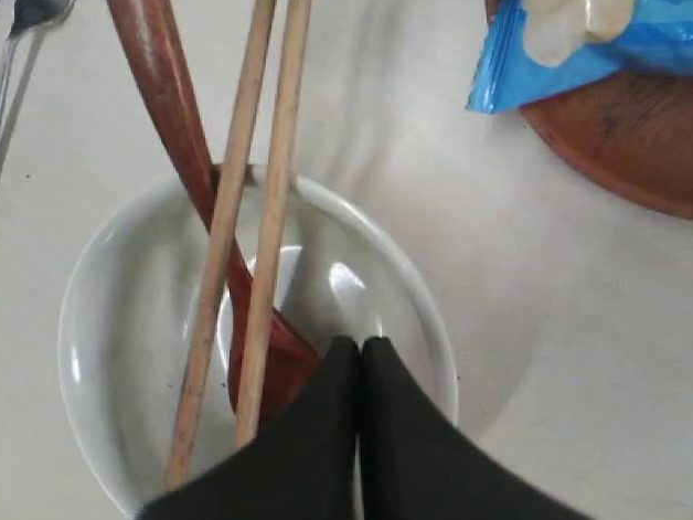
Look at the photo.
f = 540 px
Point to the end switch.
No end switch visible

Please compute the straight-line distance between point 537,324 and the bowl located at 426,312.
Approx. 6.2 centimeters

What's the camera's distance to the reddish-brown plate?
Approx. 16.4 centimeters

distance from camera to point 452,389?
Approx. 14.6 centimeters

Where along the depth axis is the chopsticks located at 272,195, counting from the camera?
Approx. 14.6 centimeters

